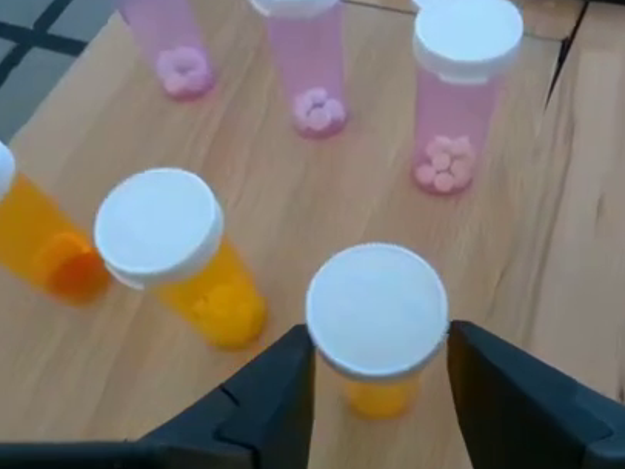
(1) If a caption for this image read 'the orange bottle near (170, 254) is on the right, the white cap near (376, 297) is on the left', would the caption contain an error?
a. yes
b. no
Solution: a. yes
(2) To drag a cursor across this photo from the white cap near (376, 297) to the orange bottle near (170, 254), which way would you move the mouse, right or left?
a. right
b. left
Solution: b. left
